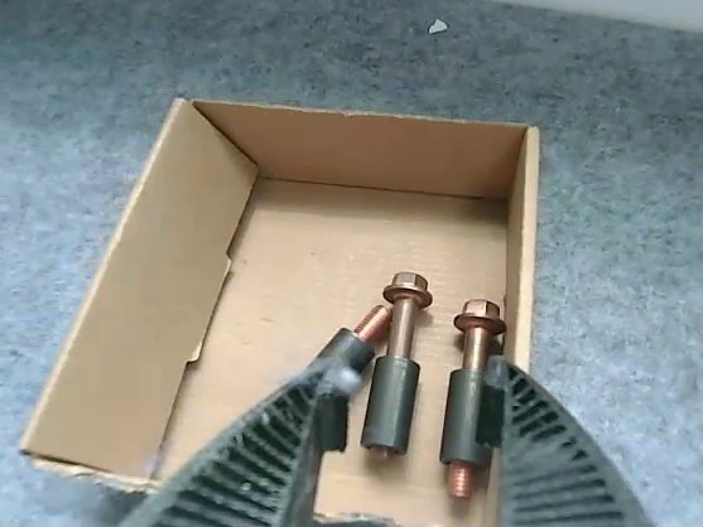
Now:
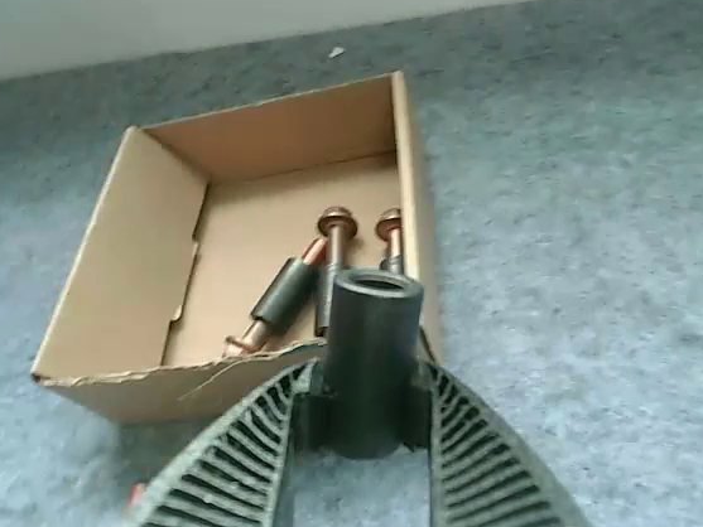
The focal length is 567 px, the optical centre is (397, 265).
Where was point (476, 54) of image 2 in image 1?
[605, 88]
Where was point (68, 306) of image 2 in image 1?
[75, 355]
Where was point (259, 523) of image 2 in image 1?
on the gripper
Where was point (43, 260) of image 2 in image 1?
[42, 212]
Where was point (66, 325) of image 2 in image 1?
[69, 381]
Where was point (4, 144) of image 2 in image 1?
[12, 26]
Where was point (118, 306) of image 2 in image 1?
[132, 348]
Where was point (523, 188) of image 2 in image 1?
[633, 302]
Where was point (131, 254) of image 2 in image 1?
[158, 275]
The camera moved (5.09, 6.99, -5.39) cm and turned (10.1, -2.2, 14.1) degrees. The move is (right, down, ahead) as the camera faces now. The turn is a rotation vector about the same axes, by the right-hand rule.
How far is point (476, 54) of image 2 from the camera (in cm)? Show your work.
Same point in image 1: (605, 88)
Lens distortion: small
Without the rotation = (605, 88) rotated by (-10.1, 2.2, -14.1) degrees = (584, 145)
Disparity in x = 584 − 476 = 108 px
Pixels from centre = 584 − 397 = 187 px
Depth = (focal length × move right − pixels from centre × move ahead) ÷ disparity = (567 × 5.09 − 187 × (-5.39)) ÷ 108 = (2886.03 − (-1007.93)) ÷ 108 = 3893.96 ÷ 108 = 36.1 cm
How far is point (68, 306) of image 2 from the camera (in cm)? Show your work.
Same point in image 1: (75, 355)
Lens distortion: small
Without the rotation = (75, 355) rotated by (-10.1, 2.2, -14.1) degrees = (131, 535)
Disparity in y = 535 − 306 = 229 px
Pixels from centre = 535 − 265 = 270 px
Depth = (focal length × move down − pixels from centre × move ahead) ÷ disparity = (567 × 6.99 − 270 × (-5.39)) ÷ 229 = (3963.33 − (-1455.3)) ÷ 229 = 5418.63 ÷ 229 = 23.7 cm
